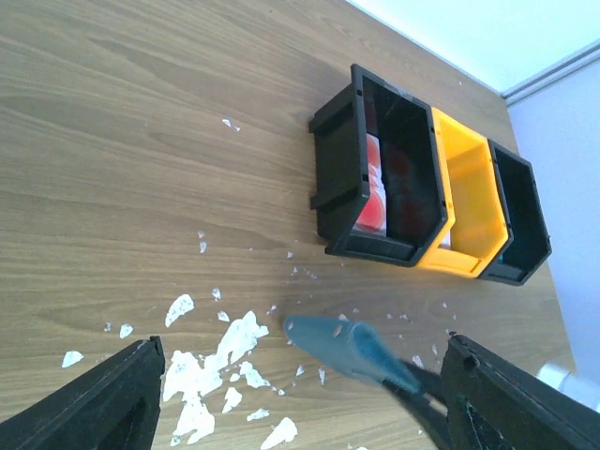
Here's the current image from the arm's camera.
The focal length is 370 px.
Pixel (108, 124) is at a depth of 28cm.
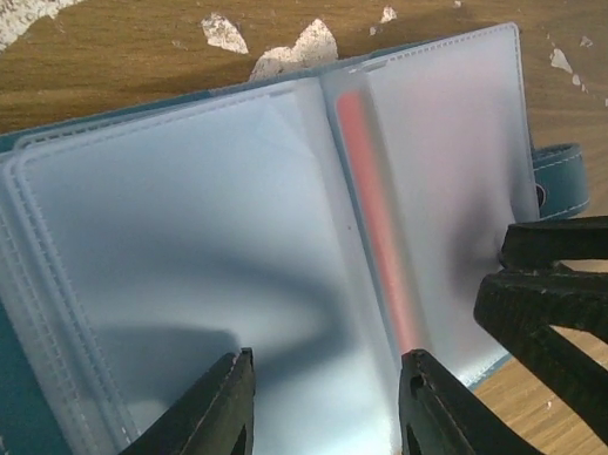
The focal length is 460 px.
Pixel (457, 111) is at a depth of 12cm.
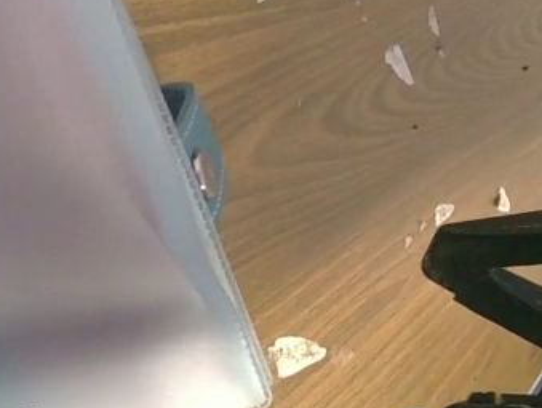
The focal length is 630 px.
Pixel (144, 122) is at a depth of 10cm.
